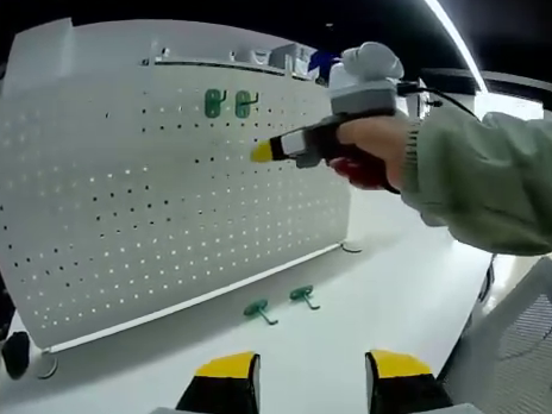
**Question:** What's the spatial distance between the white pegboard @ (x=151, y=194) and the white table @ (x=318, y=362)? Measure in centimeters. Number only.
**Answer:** 31.0

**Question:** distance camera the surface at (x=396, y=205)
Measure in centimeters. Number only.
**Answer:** 100.8

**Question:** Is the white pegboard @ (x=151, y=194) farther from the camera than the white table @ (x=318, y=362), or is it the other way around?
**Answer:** white pegboard

